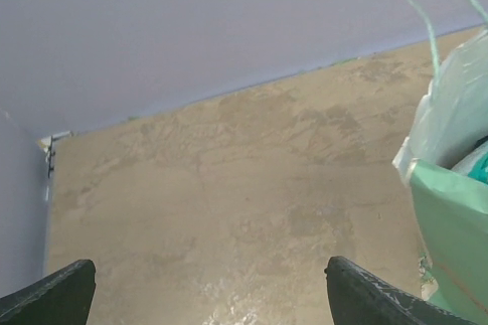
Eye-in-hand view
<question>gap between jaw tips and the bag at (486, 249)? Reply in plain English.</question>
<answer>The bag at (486, 249) is located 188 millimetres from the end effector's fingertips.</answer>
